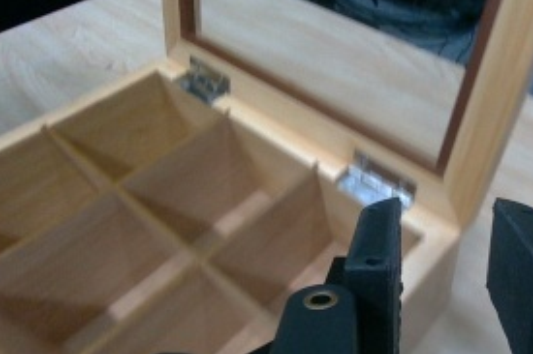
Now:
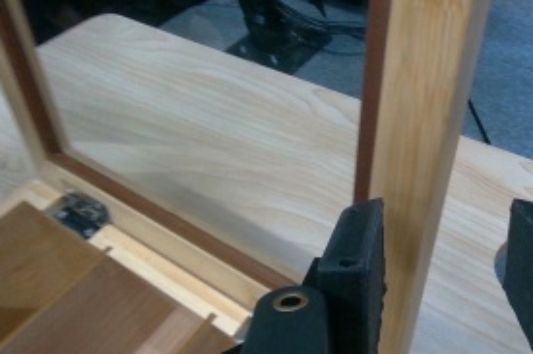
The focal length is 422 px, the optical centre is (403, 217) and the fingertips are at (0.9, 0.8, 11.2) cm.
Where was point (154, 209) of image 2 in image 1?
[273, 80]
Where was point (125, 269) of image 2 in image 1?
[241, 126]
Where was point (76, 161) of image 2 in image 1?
[206, 43]
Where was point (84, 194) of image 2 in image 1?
[209, 68]
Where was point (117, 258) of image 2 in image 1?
[235, 118]
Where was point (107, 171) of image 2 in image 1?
[231, 53]
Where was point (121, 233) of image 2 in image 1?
[238, 102]
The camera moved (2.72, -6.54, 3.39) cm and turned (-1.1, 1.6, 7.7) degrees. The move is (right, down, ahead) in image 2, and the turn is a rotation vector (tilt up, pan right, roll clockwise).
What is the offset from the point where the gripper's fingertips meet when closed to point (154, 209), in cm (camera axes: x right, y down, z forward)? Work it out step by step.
Same point in image 1: (273, 80)
Lens distortion: small
With the camera's turn undone = (273, 80) rotated by (1.1, -1.6, -7.7) degrees = (241, 89)
Disparity in y = 89 - 209 = -120 px
Pixels from centre = 89 - 217 = -128 px
Depth = (focal length * move down - pixels from centre * move ahead) / disparity = (422 * (-6.54) - (-128) * 3.39) / (-120) = (-2759.88 - (-433.92)) / (-120) = -2325.96 / (-120) = 19.4 cm
Right of the camera ≈ -11.6 cm
Down from the camera ≈ -0.4 cm
From the fingertips = (right, down, depth) - fingertips = (-11.6, -0.4, 19.4) - (0.9, 0.8, 11.2) = (-12.5, -1.2, 8.2) cm
Between the fingers? no
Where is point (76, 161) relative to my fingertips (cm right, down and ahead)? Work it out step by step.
Same point in image 1: (206, 43)
Lens distortion: small
With the camera's turn undone = (206, 43) rotated by (1.1, -1.6, -7.7) degrees = (167, 60)
Disparity in y = 60 - 161 = -101 px
Pixels from centre = 60 - 217 = -157 px
Depth = (focal length * move down - pixels from centre * move ahead) / disparity = (422 * (-6.54) - (-157) * 3.39) / (-101) = (-2759.88 - (-532.23)) / (-101) = -2227.65 / (-101) = 22.1 cm
Right of the camera ≈ -17.3 cm
Down from the camera ≈ -3.0 cm
From the fingertips = (right, down, depth) - fingertips = (-17.3, -3.0, 22.1) - (0.9, 0.8, 11.2) = (-18.2, -3.8, 10.9) cm
Between the fingers? no
